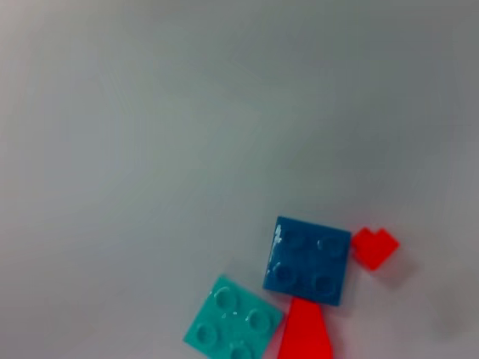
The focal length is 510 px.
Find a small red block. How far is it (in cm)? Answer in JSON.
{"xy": [374, 245], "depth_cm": 21.0}
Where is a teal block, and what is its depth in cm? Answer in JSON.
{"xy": [233, 322], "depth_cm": 20.9}
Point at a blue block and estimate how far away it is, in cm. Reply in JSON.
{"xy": [309, 261], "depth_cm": 20.9}
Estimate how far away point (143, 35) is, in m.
0.253
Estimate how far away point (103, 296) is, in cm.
22.6
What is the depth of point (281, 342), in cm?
20.6
